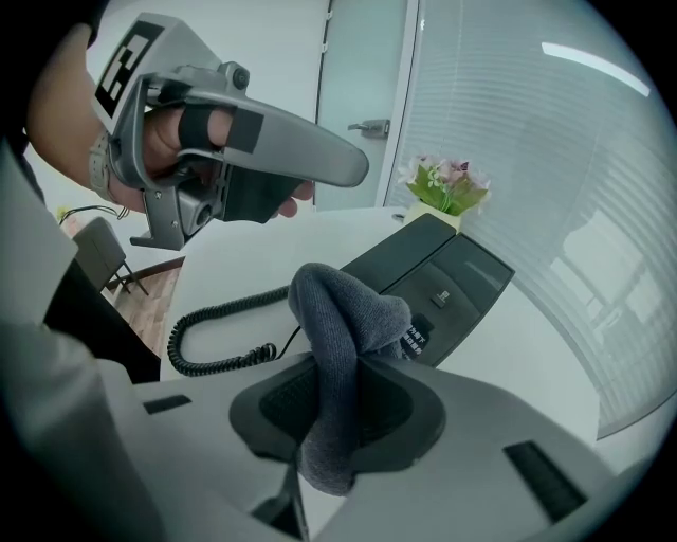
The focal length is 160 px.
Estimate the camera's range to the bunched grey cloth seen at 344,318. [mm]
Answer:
96
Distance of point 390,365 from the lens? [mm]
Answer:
76
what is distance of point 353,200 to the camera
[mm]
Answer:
829
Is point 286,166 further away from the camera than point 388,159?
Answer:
No
